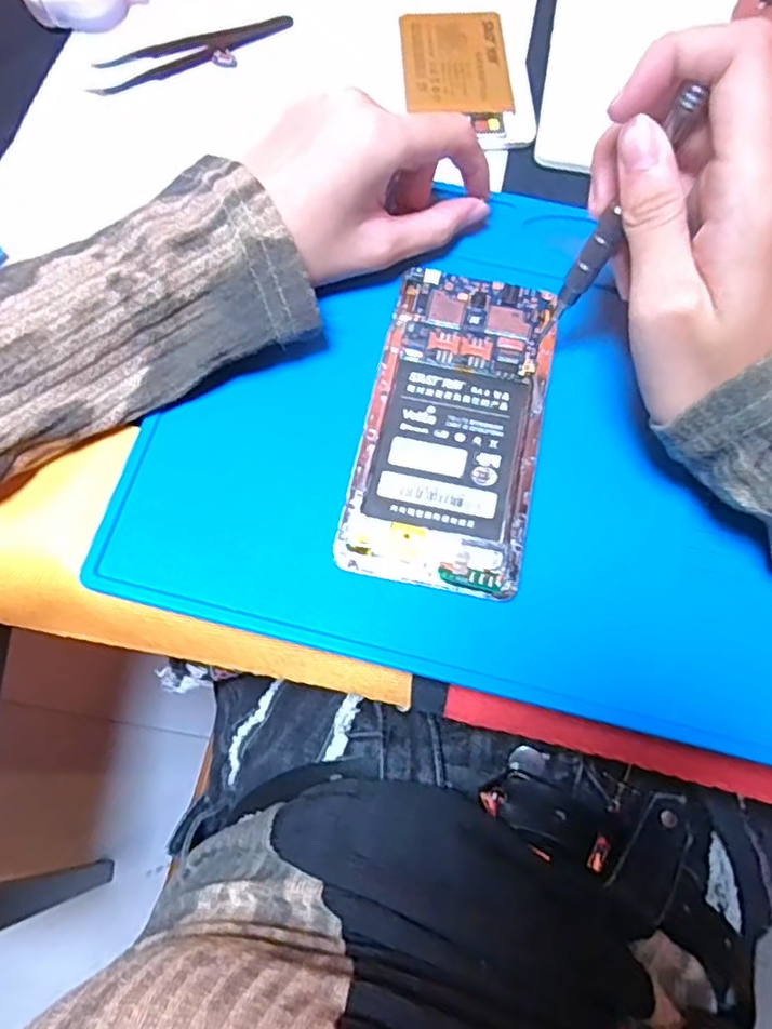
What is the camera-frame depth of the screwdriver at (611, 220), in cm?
23.8
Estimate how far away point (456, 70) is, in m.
0.36
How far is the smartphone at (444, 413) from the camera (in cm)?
28.1
